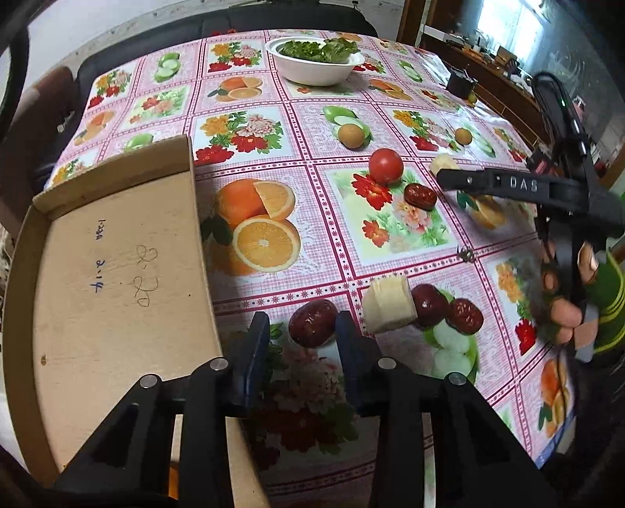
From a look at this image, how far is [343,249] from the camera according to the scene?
0.559ft

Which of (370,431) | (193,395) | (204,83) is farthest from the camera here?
(204,83)

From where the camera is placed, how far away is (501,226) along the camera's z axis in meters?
0.196

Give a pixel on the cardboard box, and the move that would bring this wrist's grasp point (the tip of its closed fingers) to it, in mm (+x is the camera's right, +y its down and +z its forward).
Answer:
[117,274], offset (-135, -22, 10)

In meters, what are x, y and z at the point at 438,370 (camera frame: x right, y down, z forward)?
(0.094, 0.077, 0.130)

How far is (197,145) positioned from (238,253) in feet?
0.463

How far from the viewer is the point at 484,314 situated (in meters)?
0.150

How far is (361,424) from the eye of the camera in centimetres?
11.4

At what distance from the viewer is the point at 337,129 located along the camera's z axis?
241 mm

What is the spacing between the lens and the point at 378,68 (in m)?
0.354

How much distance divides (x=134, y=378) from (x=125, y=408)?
8.1cm

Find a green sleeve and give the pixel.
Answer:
(602, 297)

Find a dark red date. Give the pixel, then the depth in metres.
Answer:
(313, 328), 0.116 metres

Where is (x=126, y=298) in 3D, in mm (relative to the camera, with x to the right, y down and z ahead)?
(-120, 29, 134)

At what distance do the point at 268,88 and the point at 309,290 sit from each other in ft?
0.966

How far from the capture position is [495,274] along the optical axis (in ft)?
0.549

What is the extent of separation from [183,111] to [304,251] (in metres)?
0.257

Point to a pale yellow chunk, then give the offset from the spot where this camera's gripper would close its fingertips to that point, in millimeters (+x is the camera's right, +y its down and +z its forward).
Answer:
(389,305), offset (49, -8, -6)

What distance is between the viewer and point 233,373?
0.248 feet

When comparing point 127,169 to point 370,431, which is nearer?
point 370,431

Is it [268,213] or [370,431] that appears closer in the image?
[370,431]
